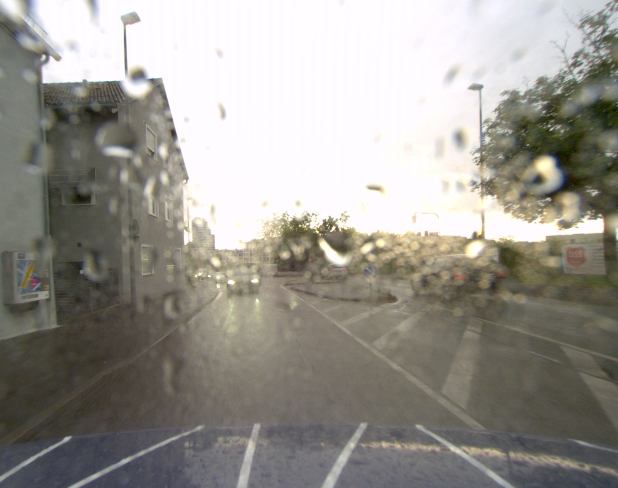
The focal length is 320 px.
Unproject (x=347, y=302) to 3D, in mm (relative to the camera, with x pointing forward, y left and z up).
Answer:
(12279, -1288, -2234)

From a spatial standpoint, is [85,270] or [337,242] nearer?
[85,270]

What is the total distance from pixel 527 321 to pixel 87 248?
13.5 metres

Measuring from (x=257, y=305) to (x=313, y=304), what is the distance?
2.24 meters

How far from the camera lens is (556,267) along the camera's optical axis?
64.9 feet

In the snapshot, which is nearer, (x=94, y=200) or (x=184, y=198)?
(x=94, y=200)

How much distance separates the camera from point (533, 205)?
15090mm

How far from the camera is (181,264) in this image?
18378 millimetres

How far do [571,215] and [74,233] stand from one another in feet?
58.7

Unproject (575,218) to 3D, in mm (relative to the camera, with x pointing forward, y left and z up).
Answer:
(13267, -9304, 820)

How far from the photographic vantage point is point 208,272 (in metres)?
61.4

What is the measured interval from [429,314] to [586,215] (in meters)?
8.31

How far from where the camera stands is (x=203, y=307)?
11454 millimetres

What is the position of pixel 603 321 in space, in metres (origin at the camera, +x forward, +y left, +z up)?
(8.27, -6.49, -1.81)

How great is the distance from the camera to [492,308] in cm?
1025

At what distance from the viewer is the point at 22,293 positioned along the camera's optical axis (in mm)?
5337

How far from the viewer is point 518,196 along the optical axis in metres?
13.3

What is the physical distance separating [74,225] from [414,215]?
31496 mm

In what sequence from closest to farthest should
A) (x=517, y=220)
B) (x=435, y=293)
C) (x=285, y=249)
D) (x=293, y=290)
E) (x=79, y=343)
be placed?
1. (x=79, y=343)
2. (x=435, y=293)
3. (x=517, y=220)
4. (x=293, y=290)
5. (x=285, y=249)

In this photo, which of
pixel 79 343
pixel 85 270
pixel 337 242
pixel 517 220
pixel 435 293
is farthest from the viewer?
pixel 337 242

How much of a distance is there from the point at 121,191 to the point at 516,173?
45.2 feet

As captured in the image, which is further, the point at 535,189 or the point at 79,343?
the point at 535,189

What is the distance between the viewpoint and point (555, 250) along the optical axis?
22.3 meters
